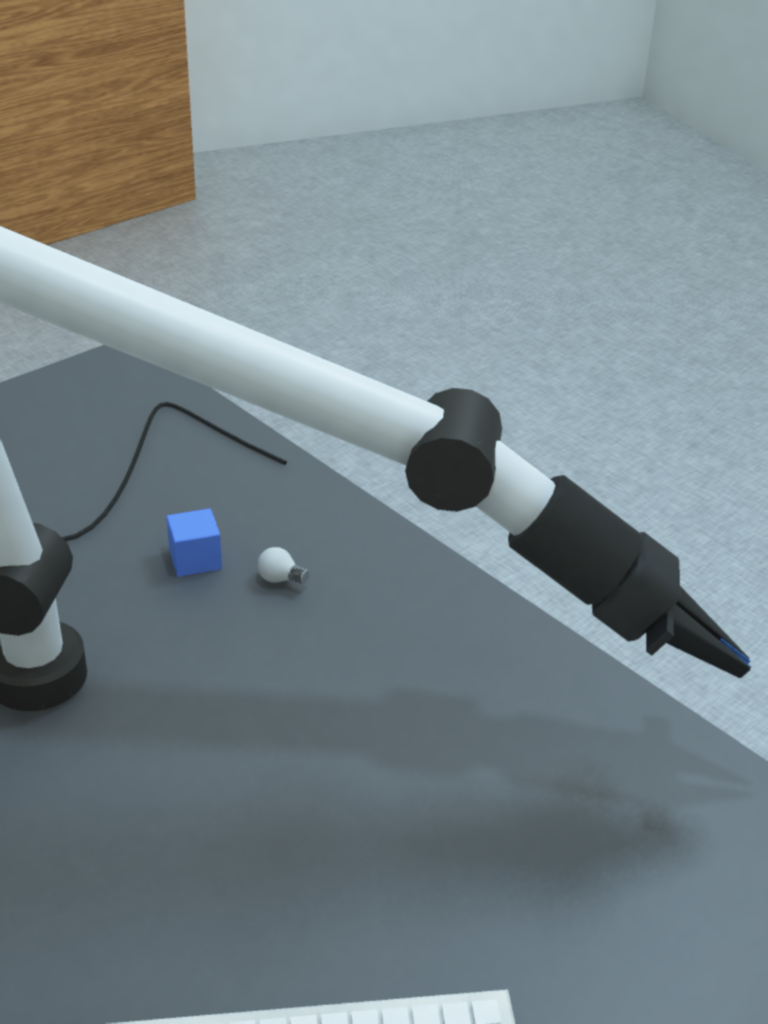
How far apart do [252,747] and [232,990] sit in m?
0.212

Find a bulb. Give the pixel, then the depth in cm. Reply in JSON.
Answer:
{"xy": [280, 567], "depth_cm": 116.1}

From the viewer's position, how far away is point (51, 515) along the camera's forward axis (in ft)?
4.105

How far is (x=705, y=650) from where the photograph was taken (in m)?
0.924

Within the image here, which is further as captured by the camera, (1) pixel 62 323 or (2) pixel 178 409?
(2) pixel 178 409

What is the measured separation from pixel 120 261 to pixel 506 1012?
2.937 m

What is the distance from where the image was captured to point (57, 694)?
103.8 cm

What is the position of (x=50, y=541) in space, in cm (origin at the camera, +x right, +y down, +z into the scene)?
(-25.6, 2.3, 100.9)

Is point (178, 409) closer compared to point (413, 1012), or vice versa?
point (413, 1012)

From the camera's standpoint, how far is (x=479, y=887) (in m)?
0.920

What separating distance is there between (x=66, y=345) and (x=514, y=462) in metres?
2.403

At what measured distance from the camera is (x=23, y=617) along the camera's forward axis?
98.7cm

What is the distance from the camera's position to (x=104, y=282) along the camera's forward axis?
2.782 feet

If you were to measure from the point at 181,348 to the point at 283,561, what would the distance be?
34.5 cm

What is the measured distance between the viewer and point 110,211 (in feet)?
11.927

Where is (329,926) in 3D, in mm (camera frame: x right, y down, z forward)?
(-37, 281, 890)

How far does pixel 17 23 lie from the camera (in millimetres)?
3199
